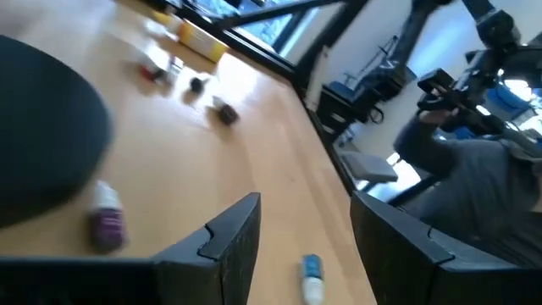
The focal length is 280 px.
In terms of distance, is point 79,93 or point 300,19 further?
point 300,19

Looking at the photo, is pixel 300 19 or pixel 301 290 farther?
pixel 300 19

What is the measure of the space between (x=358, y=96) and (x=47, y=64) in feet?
2.367

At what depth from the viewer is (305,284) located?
9.31 inches

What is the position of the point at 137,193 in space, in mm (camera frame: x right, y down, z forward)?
(-104, 29, 209)

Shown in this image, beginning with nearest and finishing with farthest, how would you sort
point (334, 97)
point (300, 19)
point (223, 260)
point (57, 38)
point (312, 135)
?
1. point (223, 260)
2. point (57, 38)
3. point (312, 135)
4. point (334, 97)
5. point (300, 19)

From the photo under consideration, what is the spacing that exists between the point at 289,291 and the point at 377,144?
3024 mm

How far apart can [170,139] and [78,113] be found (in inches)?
3.52

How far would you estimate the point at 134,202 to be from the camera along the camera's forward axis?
0.202m

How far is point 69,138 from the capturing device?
17.6 centimetres

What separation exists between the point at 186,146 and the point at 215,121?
75mm

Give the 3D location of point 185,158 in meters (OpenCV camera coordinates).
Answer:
(-0.086, 0.003, 0.267)

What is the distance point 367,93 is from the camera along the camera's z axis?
76.6 cm

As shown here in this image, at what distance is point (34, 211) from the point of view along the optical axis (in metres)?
0.153

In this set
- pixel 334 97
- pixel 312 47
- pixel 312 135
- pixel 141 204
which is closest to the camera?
pixel 141 204

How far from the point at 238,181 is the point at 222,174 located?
0.019 meters

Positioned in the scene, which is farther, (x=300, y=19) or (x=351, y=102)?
(x=300, y=19)

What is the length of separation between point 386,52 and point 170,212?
3807 mm

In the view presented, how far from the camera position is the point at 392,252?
0.239 ft

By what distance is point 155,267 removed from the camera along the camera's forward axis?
0.035 meters

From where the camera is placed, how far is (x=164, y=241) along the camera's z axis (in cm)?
19.6

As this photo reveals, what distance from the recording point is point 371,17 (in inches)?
122.28

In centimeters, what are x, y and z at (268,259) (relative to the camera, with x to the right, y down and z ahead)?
(-0.5, 9.2, 24.3)
